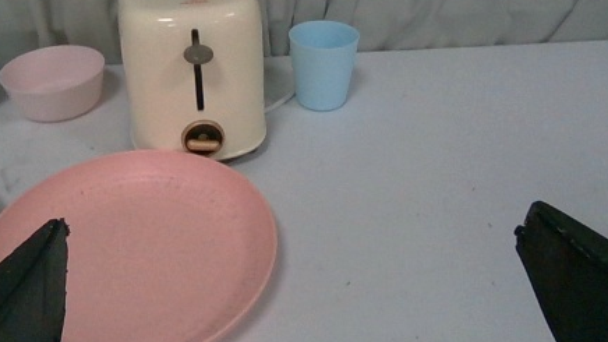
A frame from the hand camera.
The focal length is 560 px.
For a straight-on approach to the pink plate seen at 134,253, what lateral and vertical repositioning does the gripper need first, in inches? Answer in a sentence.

Move 3.3 inches left and 10.5 inches down to align with the pink plate seen at 134,253.

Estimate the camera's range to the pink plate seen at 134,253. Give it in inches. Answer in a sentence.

That's 17.8 inches.

